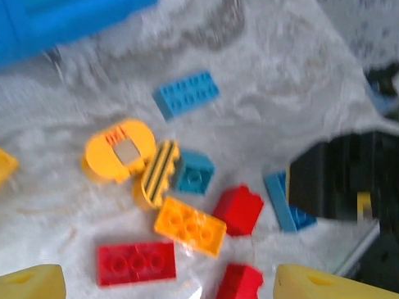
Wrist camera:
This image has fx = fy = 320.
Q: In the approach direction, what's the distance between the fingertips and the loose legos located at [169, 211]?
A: Along where the gripper points, the separation between its tips and the loose legos located at [169, 211] is 167 mm.
